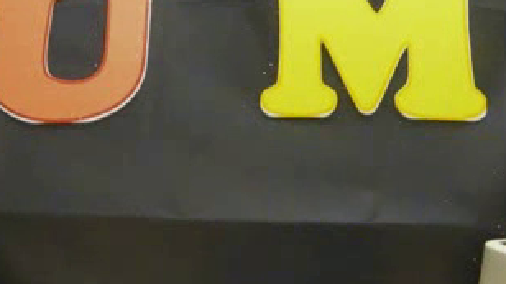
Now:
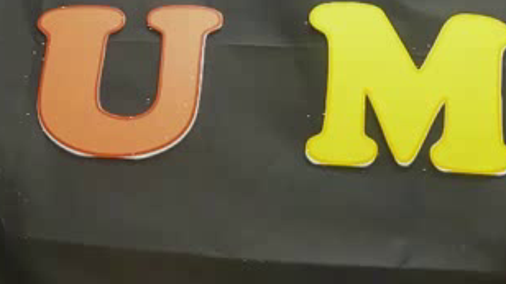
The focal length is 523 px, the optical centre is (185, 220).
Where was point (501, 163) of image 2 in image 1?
[474, 108]
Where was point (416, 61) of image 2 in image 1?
[374, 5]
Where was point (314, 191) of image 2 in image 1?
[272, 145]
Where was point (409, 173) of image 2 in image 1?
[373, 121]
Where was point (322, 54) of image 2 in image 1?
[273, 3]
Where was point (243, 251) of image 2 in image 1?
[200, 213]
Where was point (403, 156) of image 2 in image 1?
[365, 104]
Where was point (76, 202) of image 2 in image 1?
[29, 172]
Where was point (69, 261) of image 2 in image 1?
[26, 232]
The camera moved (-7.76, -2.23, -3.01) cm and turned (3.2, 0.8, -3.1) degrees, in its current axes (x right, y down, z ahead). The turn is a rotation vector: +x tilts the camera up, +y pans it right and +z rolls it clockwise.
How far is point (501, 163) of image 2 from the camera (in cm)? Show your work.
In image 1: (474, 108)
Lens distortion: too large to triangulate
Estimated depth: about 72.3 cm
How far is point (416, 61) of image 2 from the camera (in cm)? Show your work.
In image 1: (374, 5)
Lens distortion: too large to triangulate
Estimated depth: about 75.1 cm
